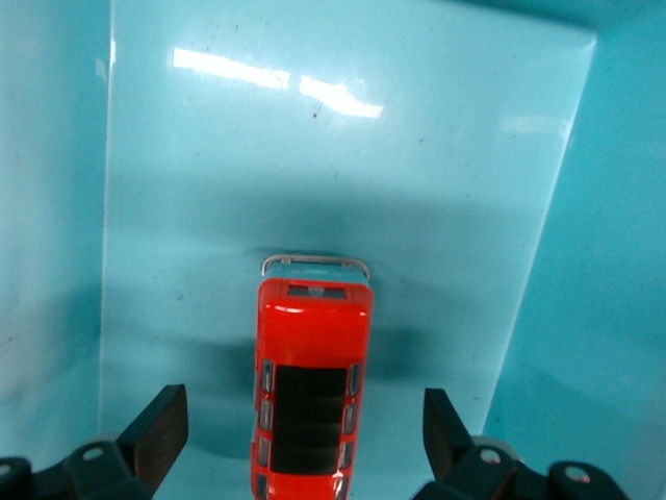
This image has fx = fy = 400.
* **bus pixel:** (313, 354)
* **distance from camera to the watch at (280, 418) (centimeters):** not in this picture
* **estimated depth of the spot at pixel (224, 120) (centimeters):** 18.5
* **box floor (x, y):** (313, 157)
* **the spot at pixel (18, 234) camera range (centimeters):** 14.3
